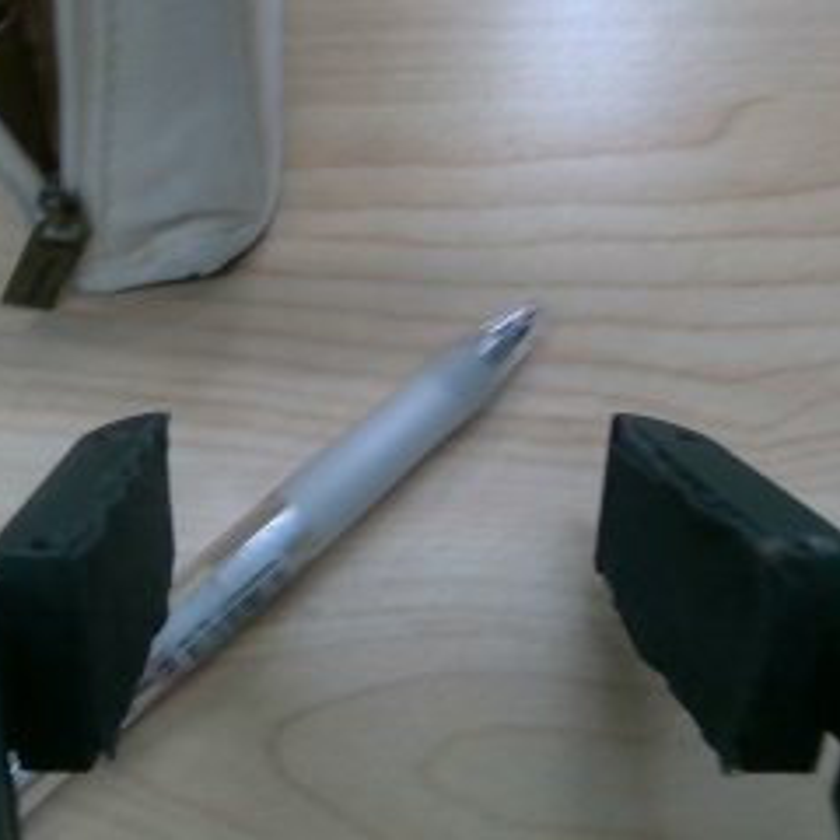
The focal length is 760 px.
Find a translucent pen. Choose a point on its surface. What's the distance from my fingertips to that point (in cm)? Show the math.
Where the fingertips would meet: pixel (383, 478), depth ~ 11.2 cm
Translucent pen: pixel (355, 467), depth ~ 11.6 cm
Forward = object depth - fingertip depth = 11.6 - 11.2 = 0.4 cm
Right of the fingertips ~ -0.4 cm
Down from the fingertips ~ -0.1 cm
Distance = sqrt(forward**2 + right**2 + down**2) = sqrt(0.4**2 + (-0.4)**2 + (-0.1)**2) = 0.6 cm
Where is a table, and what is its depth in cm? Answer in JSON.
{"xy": [813, 211], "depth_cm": 13.5}
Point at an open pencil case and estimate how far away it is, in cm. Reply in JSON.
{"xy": [162, 159], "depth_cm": 12.1}
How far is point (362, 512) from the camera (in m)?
0.117
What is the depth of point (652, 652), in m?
0.082
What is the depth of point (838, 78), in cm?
15.0
